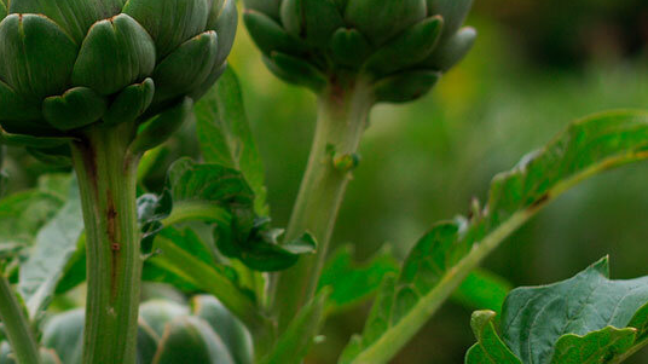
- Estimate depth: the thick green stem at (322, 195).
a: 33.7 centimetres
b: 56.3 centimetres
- b
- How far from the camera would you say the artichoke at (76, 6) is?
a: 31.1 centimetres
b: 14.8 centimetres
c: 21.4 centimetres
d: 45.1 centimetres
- d
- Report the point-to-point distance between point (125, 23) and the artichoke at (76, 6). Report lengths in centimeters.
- 1.6 centimetres.
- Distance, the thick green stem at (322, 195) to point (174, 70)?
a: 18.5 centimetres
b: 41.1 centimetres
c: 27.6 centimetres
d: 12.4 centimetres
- d
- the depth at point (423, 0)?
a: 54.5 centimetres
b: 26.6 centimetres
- a
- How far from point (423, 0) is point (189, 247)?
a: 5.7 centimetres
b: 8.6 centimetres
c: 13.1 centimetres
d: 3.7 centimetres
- c
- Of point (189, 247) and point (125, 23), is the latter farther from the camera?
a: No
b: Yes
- a
